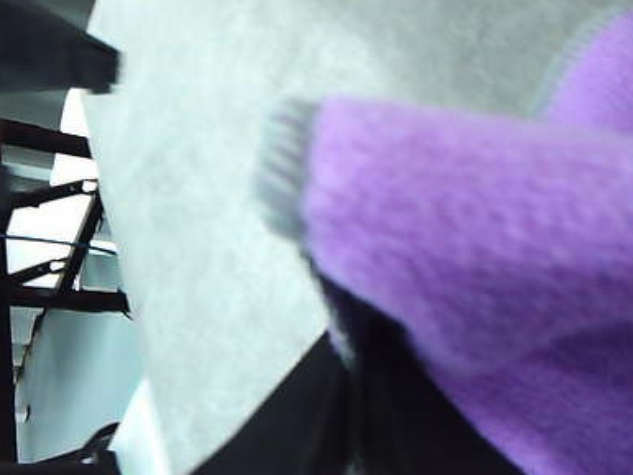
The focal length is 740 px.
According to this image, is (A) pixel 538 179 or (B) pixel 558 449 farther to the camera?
(B) pixel 558 449

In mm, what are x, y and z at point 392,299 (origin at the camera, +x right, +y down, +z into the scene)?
(10, 8, 100)

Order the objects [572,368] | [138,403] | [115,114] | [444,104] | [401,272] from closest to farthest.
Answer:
[401,272]
[572,368]
[444,104]
[138,403]
[115,114]

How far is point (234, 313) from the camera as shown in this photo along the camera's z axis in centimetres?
31.8

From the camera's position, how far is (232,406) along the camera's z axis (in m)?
0.307

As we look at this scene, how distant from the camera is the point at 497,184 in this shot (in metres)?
0.100

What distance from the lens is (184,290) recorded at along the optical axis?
36.6 cm

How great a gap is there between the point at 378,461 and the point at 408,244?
0.091 ft

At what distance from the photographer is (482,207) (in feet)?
0.325

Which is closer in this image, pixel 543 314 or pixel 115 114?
pixel 543 314

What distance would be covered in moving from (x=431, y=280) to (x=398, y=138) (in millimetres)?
20

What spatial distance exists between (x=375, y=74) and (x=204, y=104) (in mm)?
149

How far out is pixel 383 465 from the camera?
0.304ft

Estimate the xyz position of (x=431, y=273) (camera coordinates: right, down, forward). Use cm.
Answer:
(1.5, 0.5, 9.8)

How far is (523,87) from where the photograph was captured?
0.194 m

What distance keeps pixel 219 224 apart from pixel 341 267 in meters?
0.248

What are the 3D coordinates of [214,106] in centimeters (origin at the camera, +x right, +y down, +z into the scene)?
(-5.1, -6.6, 37.0)

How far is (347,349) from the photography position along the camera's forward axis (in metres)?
0.108

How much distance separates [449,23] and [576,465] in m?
0.142

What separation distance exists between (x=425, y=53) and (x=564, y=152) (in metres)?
0.136

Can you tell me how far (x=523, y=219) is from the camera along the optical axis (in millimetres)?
99

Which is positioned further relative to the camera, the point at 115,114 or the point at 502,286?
the point at 115,114

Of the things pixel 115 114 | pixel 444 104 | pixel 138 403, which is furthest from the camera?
pixel 115 114
